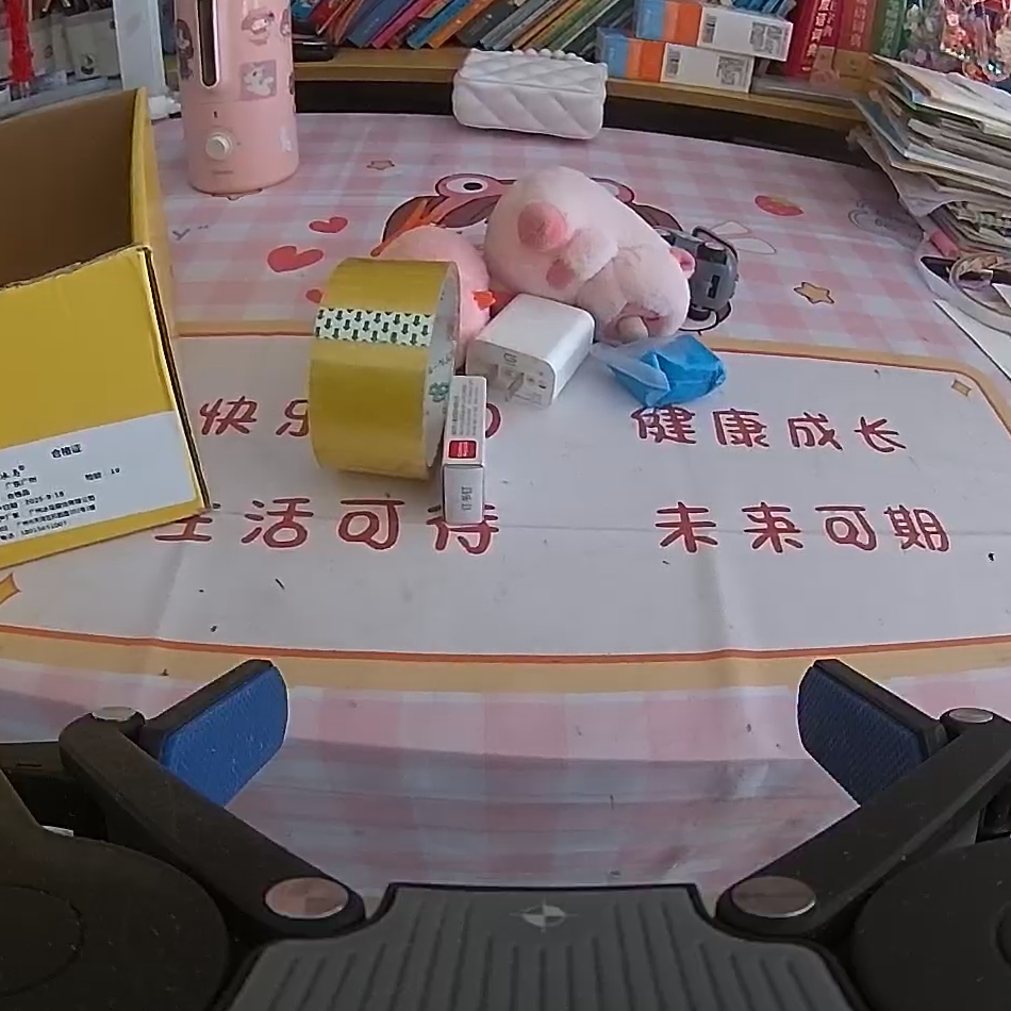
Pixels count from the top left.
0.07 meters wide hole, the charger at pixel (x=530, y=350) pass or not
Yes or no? yes
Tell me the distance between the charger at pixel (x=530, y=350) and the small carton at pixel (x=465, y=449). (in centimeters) Approximately 7.6 centimeters.
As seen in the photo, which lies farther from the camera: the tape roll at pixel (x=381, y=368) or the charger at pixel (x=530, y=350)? The charger, it's more distant.
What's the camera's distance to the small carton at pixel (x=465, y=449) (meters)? The depth is 0.287 meters.
